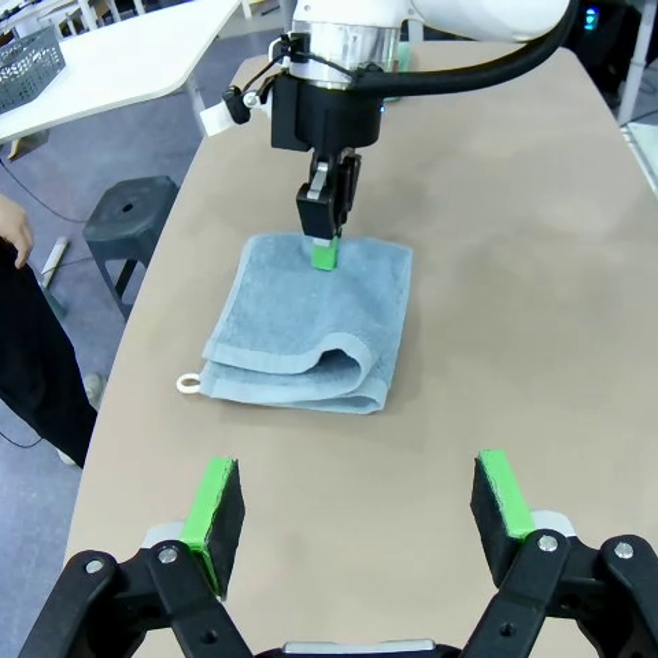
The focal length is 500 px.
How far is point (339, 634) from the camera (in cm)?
31.4
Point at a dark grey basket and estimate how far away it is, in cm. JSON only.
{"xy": [17, 71], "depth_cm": 97.0}
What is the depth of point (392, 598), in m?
0.325
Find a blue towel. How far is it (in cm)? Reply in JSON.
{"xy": [306, 336], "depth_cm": 45.3}
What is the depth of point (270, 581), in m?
0.339
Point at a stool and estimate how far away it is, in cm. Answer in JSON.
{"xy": [122, 229], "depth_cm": 128.1}
